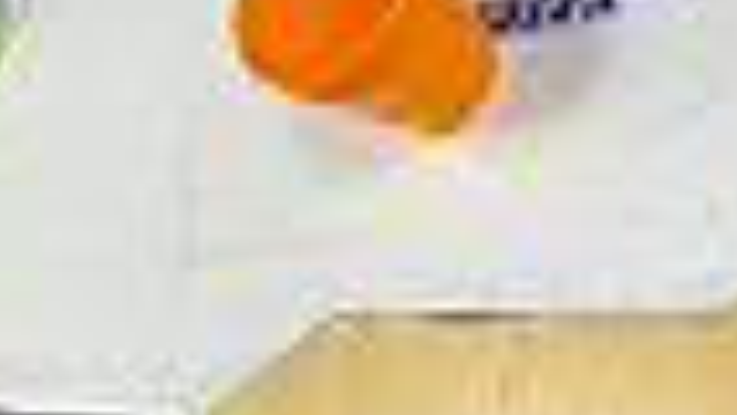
- From this vantage point, how far off is the spot at pixel <25, 357>?
- Maybe 475 mm.
- Camera-wise, the spot at pixel <326, 119> or the spot at pixel <108, 233>, which is closer?
- Pretty sure it's the spot at pixel <326, 119>.
- If I'm looking through this camera, how far away is the spot at pixel <171, 57>?
- 477 mm or so.
- Okay, the spot at pixel <192, 5> versus the spot at pixel <493, 98>: which one's closer to the camera?
- That would be the spot at pixel <493, 98>.
- Check whether the distance from the camera to the spot at pixel <295, 202> is below 210 mm.
- no
- What's the length of the vector from the spot at pixel <326, 119> to the spot at pixel <295, 202>?
- It comes to 37 mm.
